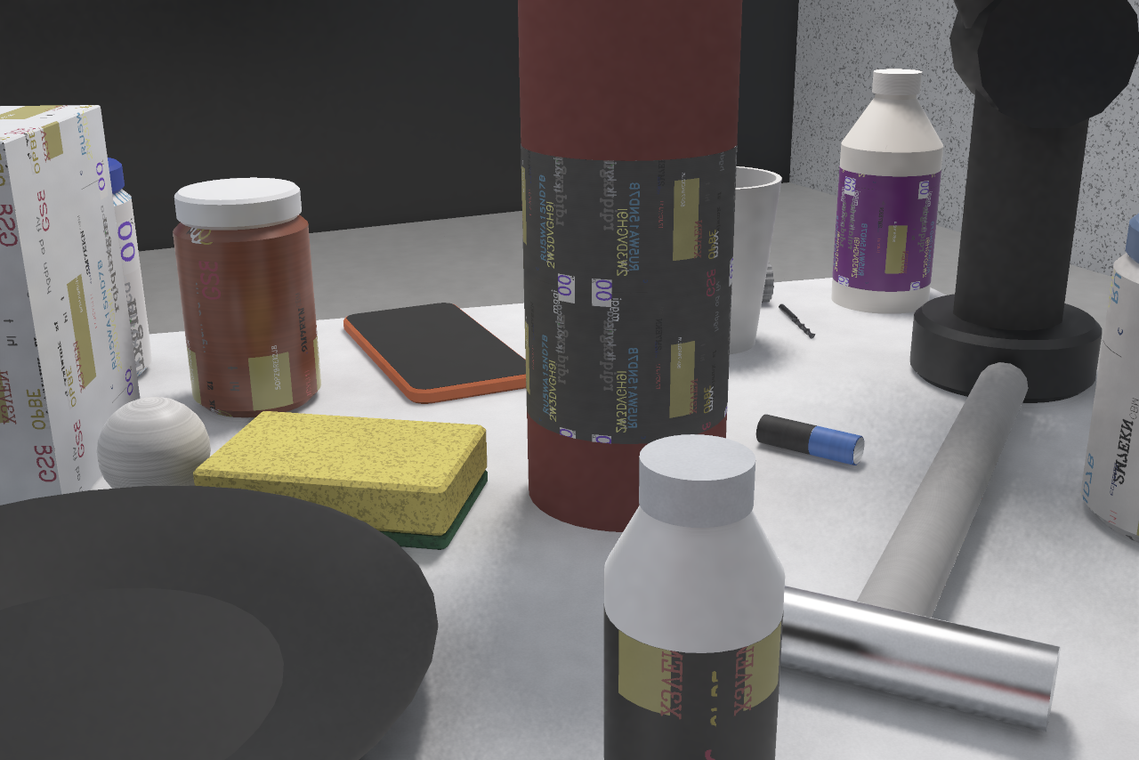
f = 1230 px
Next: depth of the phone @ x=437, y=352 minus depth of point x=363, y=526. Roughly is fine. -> The distance from the camera to the phone @ x=437, y=352 exceeds that to point x=363, y=526 by 240 mm.
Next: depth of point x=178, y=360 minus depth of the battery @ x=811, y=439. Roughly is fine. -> The distance from the camera to point x=178, y=360 exceeds that to the battery @ x=811, y=439 by 147 mm.
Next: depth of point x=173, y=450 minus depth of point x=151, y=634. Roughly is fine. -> The distance from the camera to point x=173, y=450 exceeds that to point x=151, y=634 by 87 mm.
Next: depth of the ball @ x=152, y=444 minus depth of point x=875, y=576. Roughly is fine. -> The distance from the camera to the ball @ x=152, y=444 exceeds that to point x=875, y=576 by 86 mm.
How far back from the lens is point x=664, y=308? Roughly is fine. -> Seen from the camera, point x=664, y=308 lies at a depth of 484 mm.
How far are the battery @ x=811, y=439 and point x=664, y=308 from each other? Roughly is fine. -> The actual distance between the battery @ x=811, y=439 and point x=664, y=308 is close to 136 mm.
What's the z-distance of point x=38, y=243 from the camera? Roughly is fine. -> From the lens, point x=38, y=243 is about 506 mm away.
